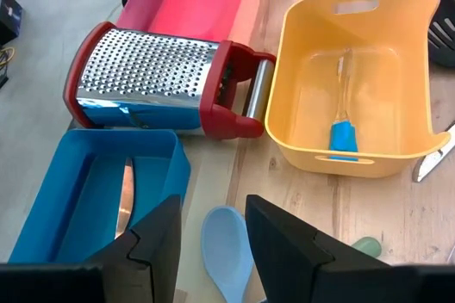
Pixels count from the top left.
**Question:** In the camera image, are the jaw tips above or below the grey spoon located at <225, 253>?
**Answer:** Above

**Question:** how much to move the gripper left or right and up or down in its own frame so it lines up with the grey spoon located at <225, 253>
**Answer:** Right by 2.9 centimetres and down by 14.3 centimetres

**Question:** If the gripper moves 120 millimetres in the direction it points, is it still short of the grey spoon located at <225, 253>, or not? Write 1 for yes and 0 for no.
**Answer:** 1

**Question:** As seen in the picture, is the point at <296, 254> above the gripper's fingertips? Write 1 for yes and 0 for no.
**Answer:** 0

